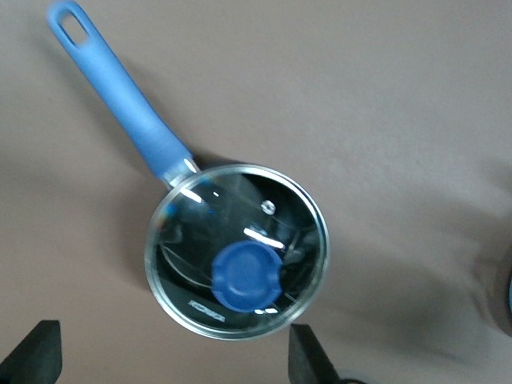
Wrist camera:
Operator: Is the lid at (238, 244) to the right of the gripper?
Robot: yes
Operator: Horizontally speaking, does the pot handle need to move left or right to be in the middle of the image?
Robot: right
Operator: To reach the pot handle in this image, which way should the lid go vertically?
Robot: up
